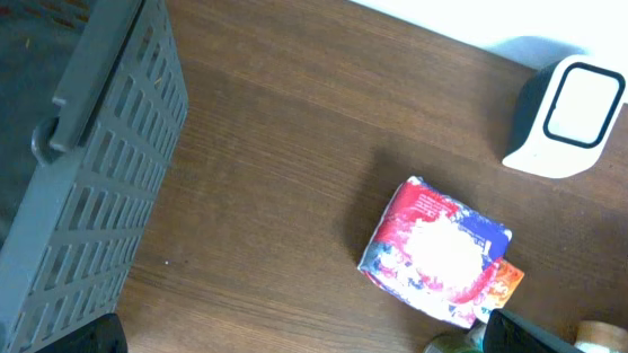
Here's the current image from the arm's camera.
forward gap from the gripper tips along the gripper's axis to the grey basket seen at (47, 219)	9.3 centimetres
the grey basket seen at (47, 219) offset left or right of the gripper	left: 13.4 centimetres
